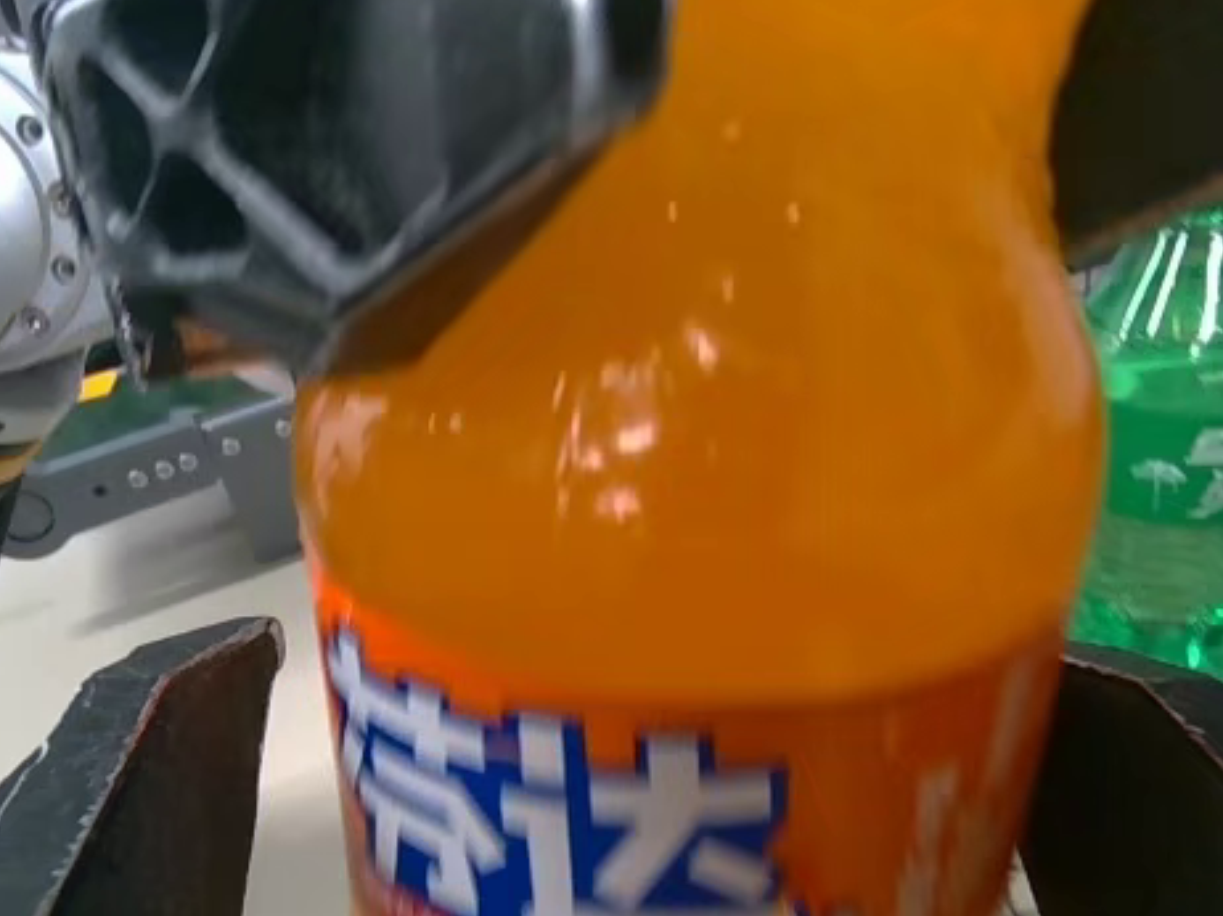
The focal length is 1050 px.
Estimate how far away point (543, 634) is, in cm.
6.1
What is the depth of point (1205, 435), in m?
0.221
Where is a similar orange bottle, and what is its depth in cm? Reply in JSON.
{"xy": [599, 806], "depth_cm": 6.4}
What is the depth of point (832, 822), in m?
0.065
